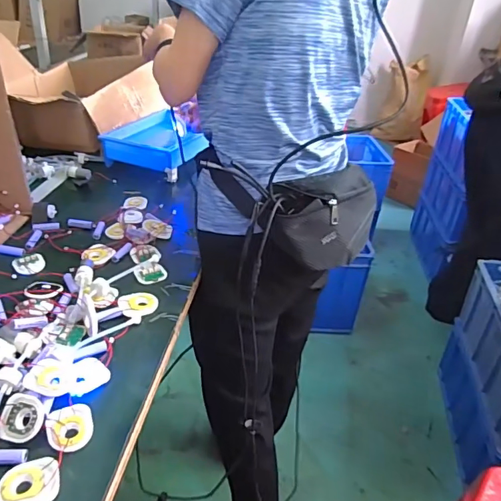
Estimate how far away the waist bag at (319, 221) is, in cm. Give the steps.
Edges: (273, 218), (373, 218)
True size ≈ 15.9 cm
Size in the image = 373 - 273 = 100 px
Focal length ≈ 460 px
Distance = focal length * true size / size in the image = 460 * 15.9 / 100 = 73.1 cm
